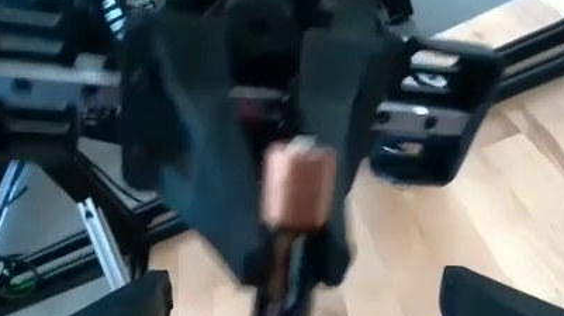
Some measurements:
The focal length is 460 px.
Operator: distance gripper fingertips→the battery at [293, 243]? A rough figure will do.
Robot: around 2 centimetres
